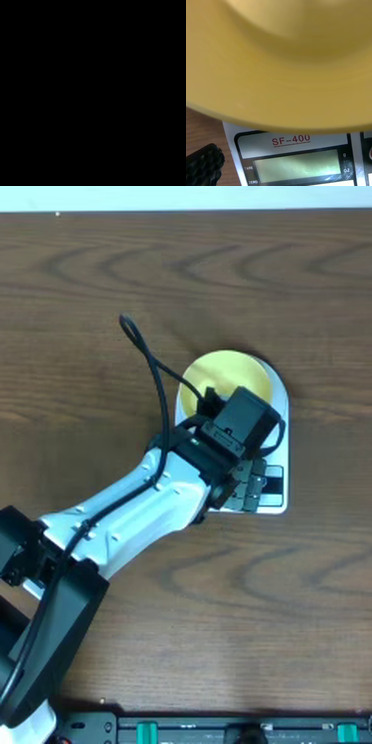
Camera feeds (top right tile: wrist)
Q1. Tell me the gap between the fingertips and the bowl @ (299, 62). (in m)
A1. 0.053

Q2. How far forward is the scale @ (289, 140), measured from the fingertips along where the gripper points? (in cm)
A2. 0.6

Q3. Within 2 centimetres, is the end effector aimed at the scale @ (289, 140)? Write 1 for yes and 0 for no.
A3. 1

